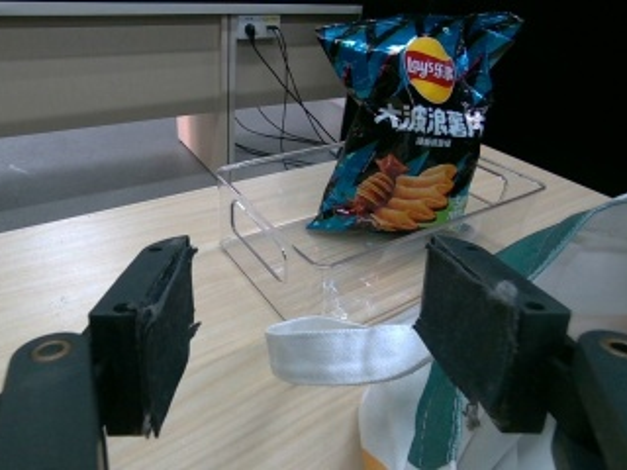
The depth of pixel (153, 218) is 42.3 cm.
Looking at pixel (140, 67) and pixel (196, 425), the camera sits closer to pixel (196, 425).
The direct distance between pixel (196, 425) and pixel (140, 67) works out to 139.3 cm.
The range from the camera to pixel (443, 214) is 40.1 cm.
Of pixel (30, 218) and pixel (343, 38), the one sitting further away is pixel (30, 218).
